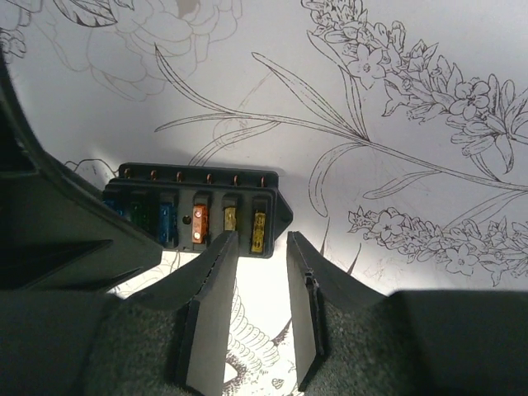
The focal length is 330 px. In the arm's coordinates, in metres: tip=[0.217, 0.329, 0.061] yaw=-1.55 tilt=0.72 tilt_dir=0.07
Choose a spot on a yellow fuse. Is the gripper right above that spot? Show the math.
Yellow fuse: at (257, 239)
Where the gripper would land: (257, 227)
Offset right in the image: about 0.000 m
Offset up in the image: about -0.007 m
Image right, in the arm's axes = (cos(yaw), sin(yaw)) = (cos(-1.55), sin(-1.55)) = (0.021, -1.000)
Image up, in the arm's axes = (-sin(yaw), cos(yaw)) = (1.000, 0.021)
Move = offset right * image right + offset up * image up = 0.000 * (0.021, -1.000) + (-0.007) * (1.000, 0.021) = (-0.007, 0.000) m
Target = tip + move = (0.217, 0.329) + (-0.007, 0.000) = (0.210, 0.329) m
Distance to move = sqrt((-0.007)^2 + 0.000^2) = 0.007 m
Lined up (within 0.02 m)? 0.007 < 0.02, so yes
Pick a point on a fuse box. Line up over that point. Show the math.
Fuse box: at (184, 205)
Where the gripper would land: (257, 227)
Offset right in the image: about -0.039 m
Offset up in the image: about 0.011 m
Image right, in the arm's axes = (cos(yaw), sin(yaw)) = (cos(-1.55), sin(-1.55)) = (0.021, -1.000)
Image up, in the arm's axes = (-sin(yaw), cos(yaw)) = (1.000, 0.021)
Move = offset right * image right + offset up * image up = -0.039 * (0.021, -1.000) + 0.011 * (1.000, 0.021) = (0.010, 0.039) m
Target = tip + move = (0.217, 0.329) + (0.010, 0.039) = (0.227, 0.368) m
Distance to move = sqrt(0.010^2 + 0.039^2) = 0.040 m
Lined up to begin with (within 0.02 m)? 0.040 >= 0.02, so no
